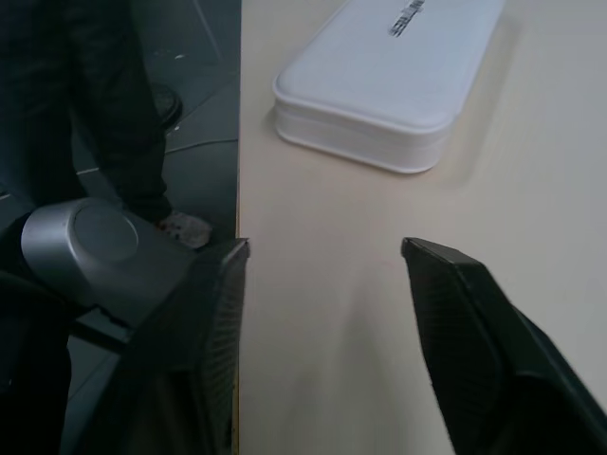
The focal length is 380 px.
Range to the box @ (399, 66)? Answer in a sentence. The box @ (399, 66) has a depth from the camera of 179 millimeters.
i need the depth for the surface at (315, 339)
Answer in a sentence. Relative to the camera, the surface at (315, 339) sits at a depth of 130 millimeters.
What distance separates the surface at (346, 61) from the camera? Answer in a sentence. From where the picture was taken, the surface at (346, 61) is about 186 millimeters away.
What's the as-the-crow-flies distance from the surface at (447, 157) to the surface at (402, 65)? Answer in a sentence. distance from the surface at (447, 157) to the surface at (402, 65) is roughly 50 millimeters
How far into the scene is the surface at (453, 81), counting from the camera? Answer in a sentence. The range from the camera to the surface at (453, 81) is 170 millimeters.
The surface at (207, 238) is how far from the camera? Answer in a sentence. The distance between the camera and the surface at (207, 238) comes out to 917 millimeters.
How far into the scene is the surface at (402, 65), counting from the camera? Answer in a sentence. The camera is separated from the surface at (402, 65) by 179 millimeters.
Let me know the depth of the surface at (447, 157). Answer in a sentence. The camera sees the surface at (447, 157) at a depth of 188 millimeters.
